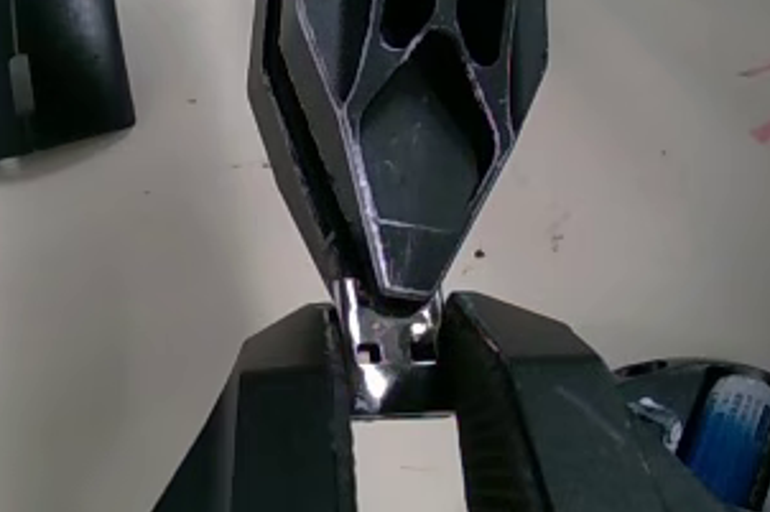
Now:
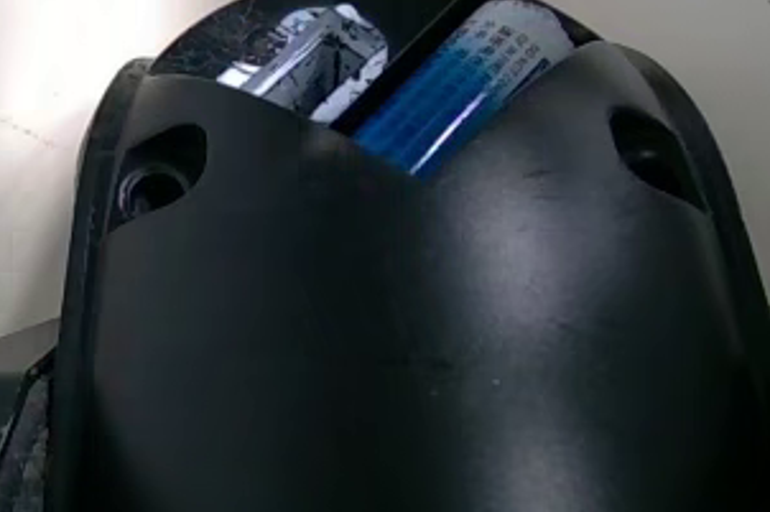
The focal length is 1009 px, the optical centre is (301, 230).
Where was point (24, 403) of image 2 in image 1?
on the gripper
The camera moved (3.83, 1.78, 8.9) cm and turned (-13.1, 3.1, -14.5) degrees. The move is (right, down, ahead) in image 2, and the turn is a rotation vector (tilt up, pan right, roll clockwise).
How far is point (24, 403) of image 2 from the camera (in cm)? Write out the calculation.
Match in image 1: it moves with the camera, so can't triangulate
Depth ≈ 7.3 cm
